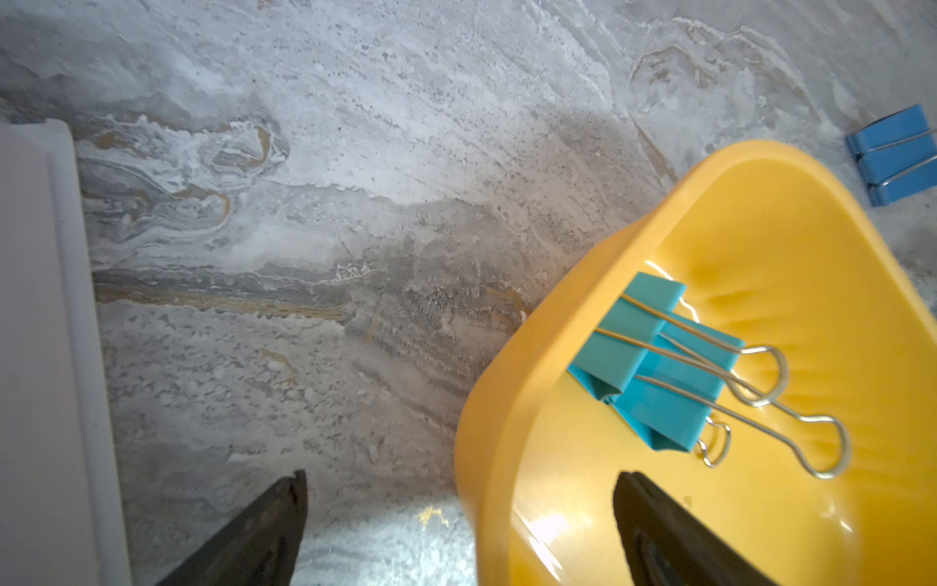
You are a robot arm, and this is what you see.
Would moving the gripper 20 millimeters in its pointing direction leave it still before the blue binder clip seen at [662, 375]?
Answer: yes
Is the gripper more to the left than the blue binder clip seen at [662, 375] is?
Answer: yes
